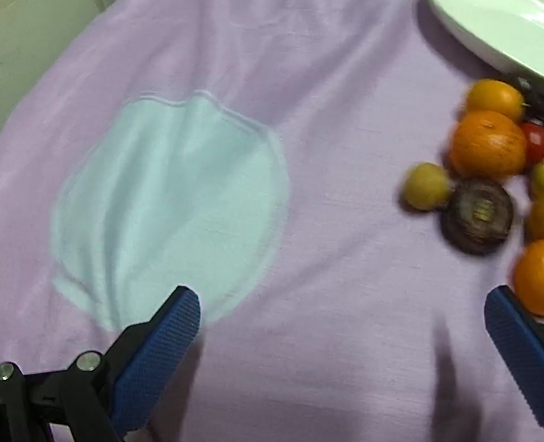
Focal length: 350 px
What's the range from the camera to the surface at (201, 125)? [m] It's roughly 0.204m from the lens.
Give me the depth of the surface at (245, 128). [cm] Roughly 20.0cm from the viewpoint.
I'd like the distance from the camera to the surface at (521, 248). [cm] It's roughly 15.0cm from the lens.
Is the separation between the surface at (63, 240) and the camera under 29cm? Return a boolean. True
